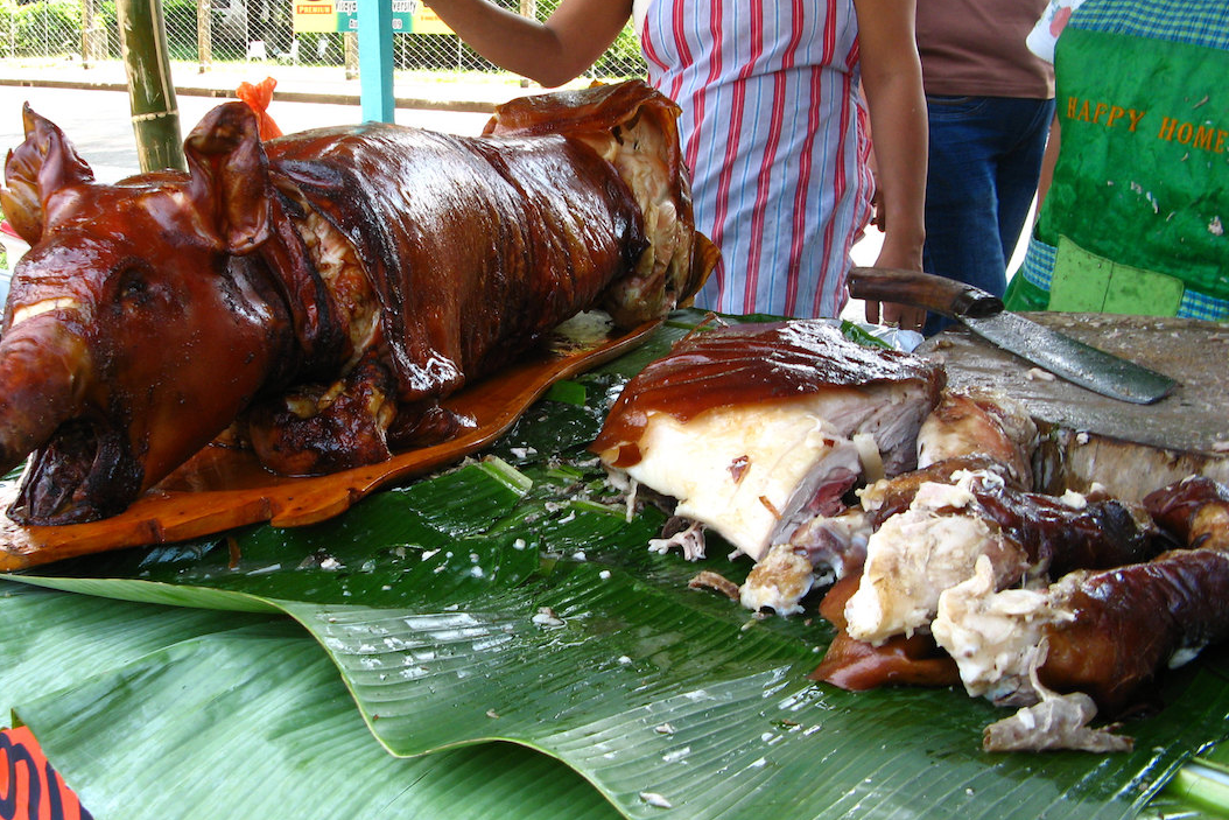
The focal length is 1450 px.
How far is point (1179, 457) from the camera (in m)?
1.306
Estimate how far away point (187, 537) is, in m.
1.352
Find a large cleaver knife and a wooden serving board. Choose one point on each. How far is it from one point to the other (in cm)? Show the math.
Large cleaver knife: pixel (1012, 331), depth ≈ 157.0 cm
Wooden serving board: pixel (251, 484), depth ≈ 145.0 cm
Offset across the image ≈ 81.6 cm
Depth offset = 157.0 - 145.0 = 12.0 cm
Total distance = sqrt(offset across the image^2 + depth offset^2) = sqrt(81.6^2 + 12.0^2) = 82.5 cm
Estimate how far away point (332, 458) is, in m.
1.467
